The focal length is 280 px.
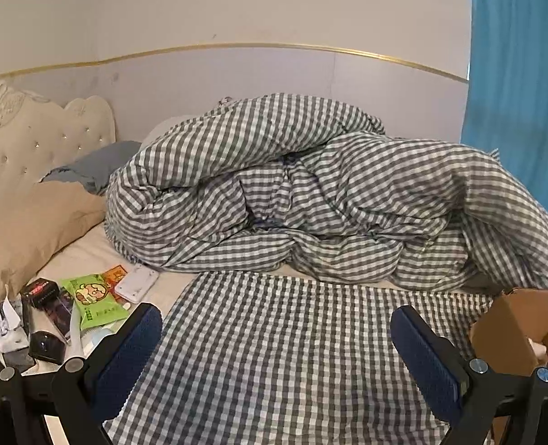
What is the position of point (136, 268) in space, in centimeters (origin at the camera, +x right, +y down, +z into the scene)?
(-31.6, 10.6, 58.2)

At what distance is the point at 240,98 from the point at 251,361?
123.5 centimetres

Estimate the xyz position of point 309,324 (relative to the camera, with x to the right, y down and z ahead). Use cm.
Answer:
(6.7, 19.3, 50.6)

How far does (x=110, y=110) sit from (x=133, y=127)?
202 mm

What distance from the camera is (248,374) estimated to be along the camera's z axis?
40.1 centimetres

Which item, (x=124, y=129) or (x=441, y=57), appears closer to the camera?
(x=441, y=57)

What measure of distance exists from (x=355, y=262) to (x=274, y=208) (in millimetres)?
215

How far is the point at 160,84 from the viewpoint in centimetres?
130.3

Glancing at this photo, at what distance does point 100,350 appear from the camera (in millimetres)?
72

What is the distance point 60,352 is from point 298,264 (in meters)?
0.543

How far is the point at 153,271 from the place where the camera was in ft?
1.951

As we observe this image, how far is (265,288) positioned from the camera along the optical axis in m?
0.587

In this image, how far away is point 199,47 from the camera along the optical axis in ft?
3.901

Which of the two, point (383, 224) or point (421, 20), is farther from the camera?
point (421, 20)

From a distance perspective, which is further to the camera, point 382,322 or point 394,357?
point 382,322

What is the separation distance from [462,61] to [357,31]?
57.3 cm

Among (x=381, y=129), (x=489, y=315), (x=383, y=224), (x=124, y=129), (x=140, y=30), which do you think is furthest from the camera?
(x=124, y=129)

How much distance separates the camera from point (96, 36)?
1157mm

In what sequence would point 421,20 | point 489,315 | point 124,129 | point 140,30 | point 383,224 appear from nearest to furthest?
point 489,315 → point 383,224 → point 421,20 → point 140,30 → point 124,129

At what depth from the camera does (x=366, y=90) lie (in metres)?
1.197

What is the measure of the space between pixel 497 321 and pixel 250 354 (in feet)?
1.439

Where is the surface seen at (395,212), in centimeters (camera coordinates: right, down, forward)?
(24.7, -2.0, 53.3)

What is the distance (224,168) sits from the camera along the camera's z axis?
51.8 centimetres
